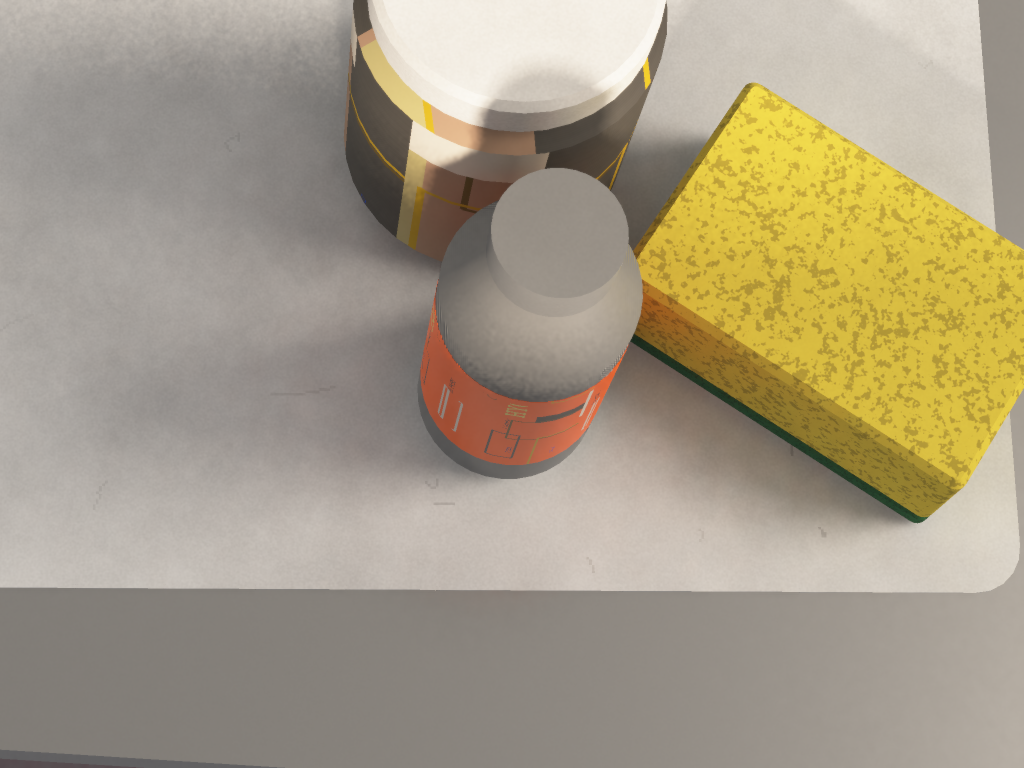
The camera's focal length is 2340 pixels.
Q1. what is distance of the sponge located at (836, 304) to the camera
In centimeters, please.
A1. 59.6 centimeters.

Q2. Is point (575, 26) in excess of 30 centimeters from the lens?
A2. Yep.

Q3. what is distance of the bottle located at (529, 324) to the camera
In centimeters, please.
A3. 51.9 centimeters.

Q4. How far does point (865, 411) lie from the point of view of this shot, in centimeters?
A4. 58.8 centimeters.

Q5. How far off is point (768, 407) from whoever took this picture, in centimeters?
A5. 61.2 centimeters.

